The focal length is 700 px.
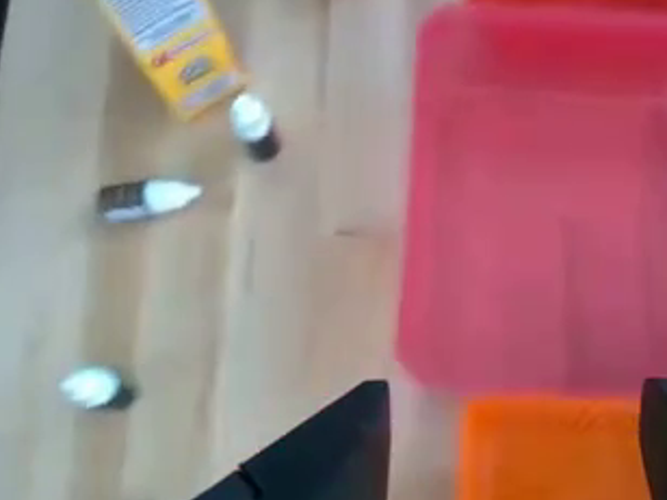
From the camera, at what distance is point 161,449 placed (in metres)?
0.366

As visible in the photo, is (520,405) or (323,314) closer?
(520,405)

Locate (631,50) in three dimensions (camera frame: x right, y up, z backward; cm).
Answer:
(15.4, 10.4, -35.2)

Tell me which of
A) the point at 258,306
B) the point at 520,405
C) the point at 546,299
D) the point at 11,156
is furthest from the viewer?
the point at 11,156

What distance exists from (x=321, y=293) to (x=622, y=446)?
173mm

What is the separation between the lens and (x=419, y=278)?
0.372m

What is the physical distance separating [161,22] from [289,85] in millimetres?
90

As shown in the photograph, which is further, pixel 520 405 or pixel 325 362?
pixel 325 362

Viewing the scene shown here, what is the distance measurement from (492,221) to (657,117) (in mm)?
113

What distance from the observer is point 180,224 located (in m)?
0.402

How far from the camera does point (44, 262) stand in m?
0.407

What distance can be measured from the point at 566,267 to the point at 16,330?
28.9cm

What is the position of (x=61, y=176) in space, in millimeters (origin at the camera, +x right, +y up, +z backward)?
(-145, 39, -421)

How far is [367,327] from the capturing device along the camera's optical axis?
36.8 cm

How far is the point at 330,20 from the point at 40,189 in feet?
0.611

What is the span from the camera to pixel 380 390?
10.2 centimetres

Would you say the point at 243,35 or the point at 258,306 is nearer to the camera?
the point at 258,306

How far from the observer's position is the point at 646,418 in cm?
9.7

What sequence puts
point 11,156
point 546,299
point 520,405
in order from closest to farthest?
point 520,405 → point 546,299 → point 11,156

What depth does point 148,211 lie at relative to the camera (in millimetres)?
394

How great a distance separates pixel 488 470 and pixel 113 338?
0.204 m

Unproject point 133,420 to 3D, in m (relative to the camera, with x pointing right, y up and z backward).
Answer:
(-0.098, -0.087, -0.373)

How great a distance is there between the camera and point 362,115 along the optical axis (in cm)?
40.6
